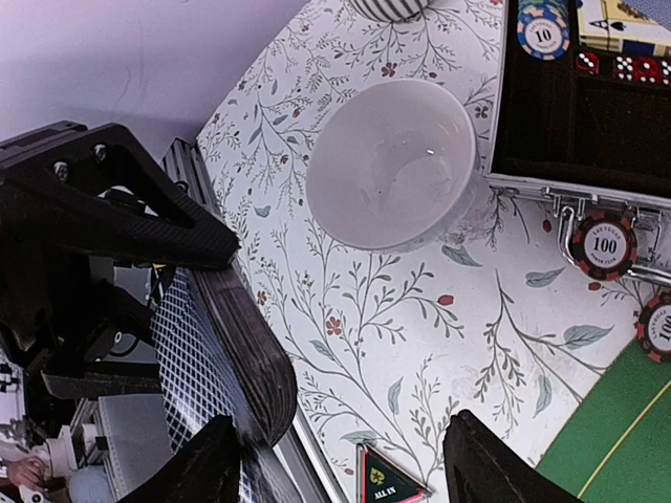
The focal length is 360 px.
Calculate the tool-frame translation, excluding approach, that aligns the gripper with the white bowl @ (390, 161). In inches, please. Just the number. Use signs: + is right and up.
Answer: [1.5, 1.5]
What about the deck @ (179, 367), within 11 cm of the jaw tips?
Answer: Yep
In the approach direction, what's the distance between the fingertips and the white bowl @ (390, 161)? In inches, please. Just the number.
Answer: 7.5
